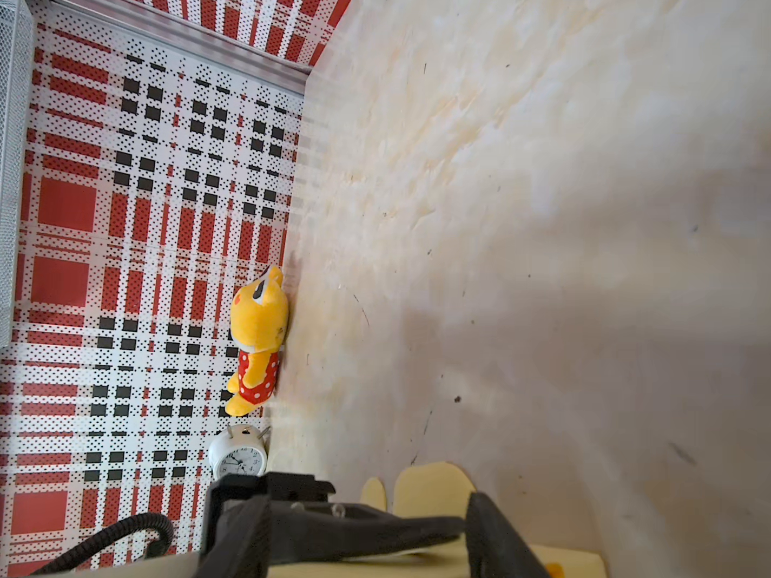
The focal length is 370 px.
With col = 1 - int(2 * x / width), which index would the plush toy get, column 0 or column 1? Column 1
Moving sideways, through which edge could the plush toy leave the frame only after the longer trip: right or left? Right
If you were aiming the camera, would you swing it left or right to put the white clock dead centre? Left
